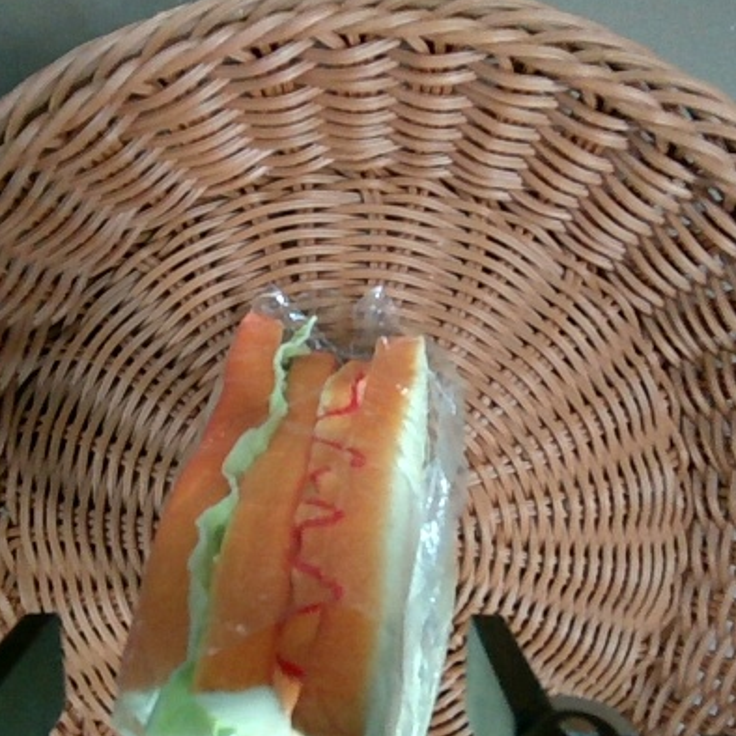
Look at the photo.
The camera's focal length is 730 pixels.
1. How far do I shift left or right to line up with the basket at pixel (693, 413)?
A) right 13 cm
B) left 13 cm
A
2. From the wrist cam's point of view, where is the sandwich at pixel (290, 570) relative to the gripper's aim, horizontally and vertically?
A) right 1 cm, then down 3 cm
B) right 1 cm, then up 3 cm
B
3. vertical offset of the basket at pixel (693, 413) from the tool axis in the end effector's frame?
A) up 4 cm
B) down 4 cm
A
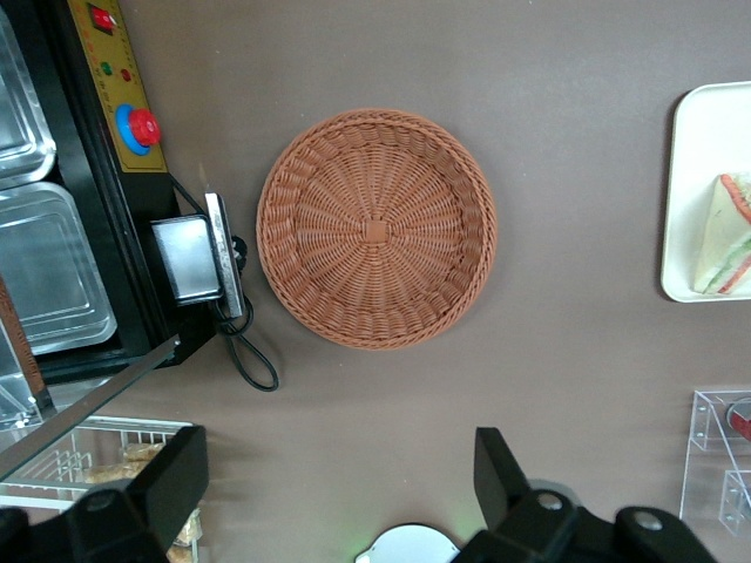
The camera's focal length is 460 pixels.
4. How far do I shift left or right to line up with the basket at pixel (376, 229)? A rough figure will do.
right 1 cm
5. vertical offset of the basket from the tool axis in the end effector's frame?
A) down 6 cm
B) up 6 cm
B
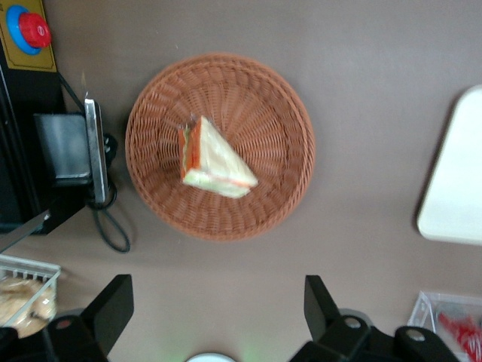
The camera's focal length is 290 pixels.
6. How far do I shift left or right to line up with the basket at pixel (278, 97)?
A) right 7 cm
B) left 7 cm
A
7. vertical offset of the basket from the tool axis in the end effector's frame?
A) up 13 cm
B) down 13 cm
A
